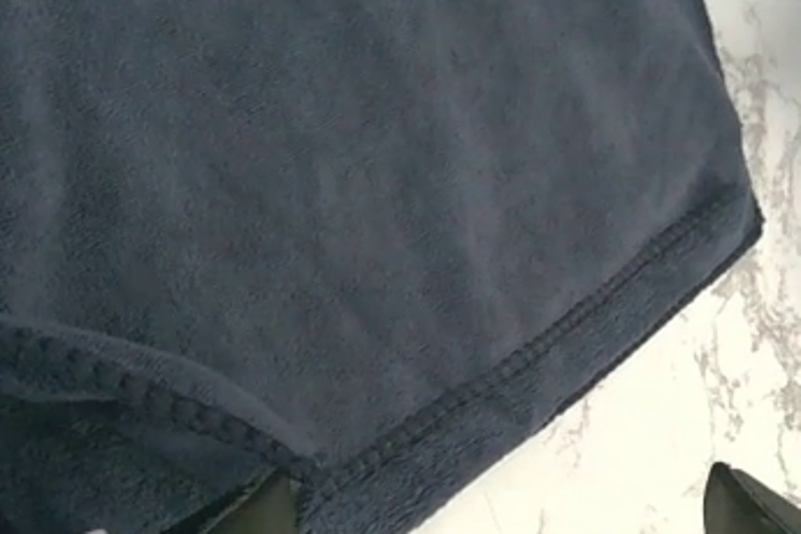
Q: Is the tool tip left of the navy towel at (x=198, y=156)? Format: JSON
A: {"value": false}
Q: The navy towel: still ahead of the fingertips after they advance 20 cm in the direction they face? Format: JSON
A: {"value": false}
